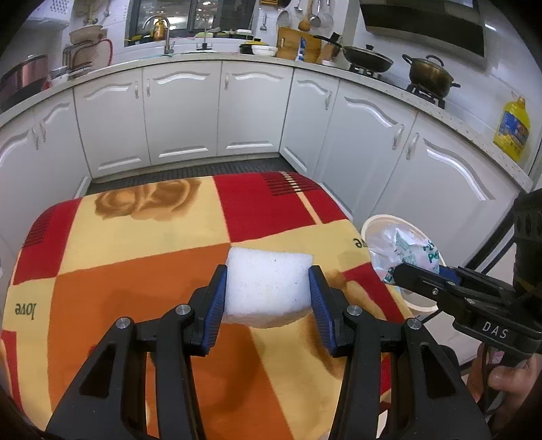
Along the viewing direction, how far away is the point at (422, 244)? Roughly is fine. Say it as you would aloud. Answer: one hundred twenty-five millimetres
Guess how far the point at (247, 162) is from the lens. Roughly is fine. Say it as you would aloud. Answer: one thousand four hundred thirty-eight millimetres
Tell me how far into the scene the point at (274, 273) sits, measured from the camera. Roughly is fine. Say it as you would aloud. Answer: one hundred twelve millimetres
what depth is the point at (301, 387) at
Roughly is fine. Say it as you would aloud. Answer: one hundred forty millimetres
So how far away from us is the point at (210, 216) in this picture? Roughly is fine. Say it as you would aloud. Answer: two hundred seventy-nine millimetres
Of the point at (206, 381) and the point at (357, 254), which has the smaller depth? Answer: the point at (206, 381)
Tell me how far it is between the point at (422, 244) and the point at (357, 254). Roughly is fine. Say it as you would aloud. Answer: one hundred forty-one millimetres
